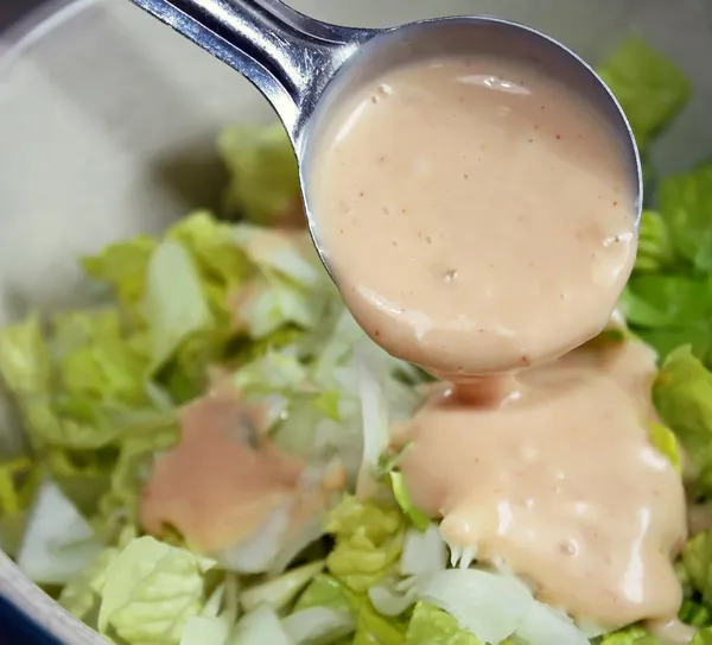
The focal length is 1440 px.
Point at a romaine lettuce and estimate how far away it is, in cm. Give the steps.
Position in the image: (646, 87)
Edges: (623, 43), (665, 126)
Size in pixels = sqrt((665 - 623)**2 + (126 - 43)**2) = 93 px
Real size ~ 2.0 cm
Distance = focal length * real size / size in pixels = 1440 * 2.0 / 93 = 31.0 cm
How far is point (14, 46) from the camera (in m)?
0.29
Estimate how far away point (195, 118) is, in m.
0.32
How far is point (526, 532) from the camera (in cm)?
26.0
